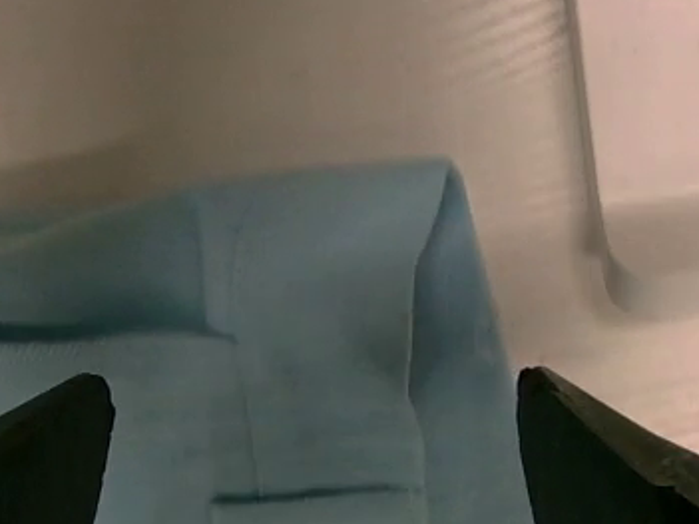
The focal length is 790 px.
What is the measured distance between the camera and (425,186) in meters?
0.19

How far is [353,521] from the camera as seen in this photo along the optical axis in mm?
208

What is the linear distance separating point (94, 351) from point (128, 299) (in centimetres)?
1.8

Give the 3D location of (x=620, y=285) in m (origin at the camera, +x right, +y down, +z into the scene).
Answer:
(0.065, 0.006, 0.190)

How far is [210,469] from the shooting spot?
8.38 inches

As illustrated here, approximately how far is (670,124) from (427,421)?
0.301 feet

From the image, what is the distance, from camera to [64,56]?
214mm

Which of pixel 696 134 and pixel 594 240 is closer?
pixel 696 134

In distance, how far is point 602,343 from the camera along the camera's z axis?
0.19 meters

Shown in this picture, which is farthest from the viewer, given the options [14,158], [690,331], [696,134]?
[14,158]

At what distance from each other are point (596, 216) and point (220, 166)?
0.316ft

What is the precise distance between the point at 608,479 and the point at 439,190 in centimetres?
10.5

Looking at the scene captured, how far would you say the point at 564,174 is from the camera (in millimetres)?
190

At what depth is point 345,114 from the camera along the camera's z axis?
0.20 metres

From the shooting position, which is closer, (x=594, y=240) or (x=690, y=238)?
(x=690, y=238)

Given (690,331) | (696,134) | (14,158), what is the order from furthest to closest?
(14,158) > (690,331) > (696,134)

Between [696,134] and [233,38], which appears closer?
[696,134]

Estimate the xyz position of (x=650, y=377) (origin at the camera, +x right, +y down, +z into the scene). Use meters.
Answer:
(0.074, 0.028, 0.192)

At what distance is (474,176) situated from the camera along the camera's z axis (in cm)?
19.5

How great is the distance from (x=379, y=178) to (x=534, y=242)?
0.04 meters

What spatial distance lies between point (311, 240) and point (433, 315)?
0.04 metres

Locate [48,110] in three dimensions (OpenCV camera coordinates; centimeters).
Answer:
(-8.3, -4.2, 21.8)

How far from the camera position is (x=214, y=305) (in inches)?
8.02
